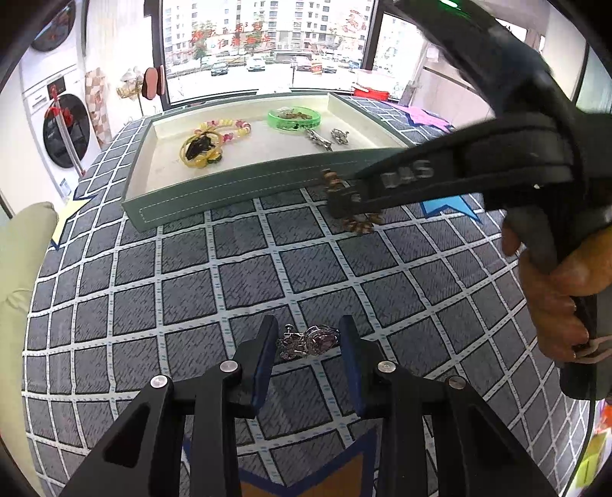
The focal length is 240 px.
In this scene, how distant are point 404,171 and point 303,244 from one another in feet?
0.36

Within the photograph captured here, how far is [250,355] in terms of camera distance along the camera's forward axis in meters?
0.09

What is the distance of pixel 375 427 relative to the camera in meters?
0.10

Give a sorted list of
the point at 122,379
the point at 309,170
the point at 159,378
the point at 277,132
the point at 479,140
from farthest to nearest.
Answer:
the point at 277,132
the point at 309,170
the point at 122,379
the point at 159,378
the point at 479,140

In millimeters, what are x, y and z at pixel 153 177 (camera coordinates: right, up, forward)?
(-165, 89, 200)

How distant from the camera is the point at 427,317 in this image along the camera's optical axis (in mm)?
143

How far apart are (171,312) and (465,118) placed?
1.99 metres

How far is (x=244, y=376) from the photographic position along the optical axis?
7.3cm

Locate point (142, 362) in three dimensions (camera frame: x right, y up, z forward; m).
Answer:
(-0.100, -0.060, 0.106)

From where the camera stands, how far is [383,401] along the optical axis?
0.210ft

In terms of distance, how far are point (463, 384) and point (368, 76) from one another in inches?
79.12

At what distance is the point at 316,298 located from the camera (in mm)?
145

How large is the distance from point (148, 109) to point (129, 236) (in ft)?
6.09

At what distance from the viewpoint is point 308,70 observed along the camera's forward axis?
5.022 feet

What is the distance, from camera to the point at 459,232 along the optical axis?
0.650 feet

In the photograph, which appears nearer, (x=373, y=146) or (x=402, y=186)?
(x=402, y=186)

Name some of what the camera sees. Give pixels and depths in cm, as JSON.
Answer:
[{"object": "pink stone", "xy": [308, 340], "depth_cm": 12.5}]
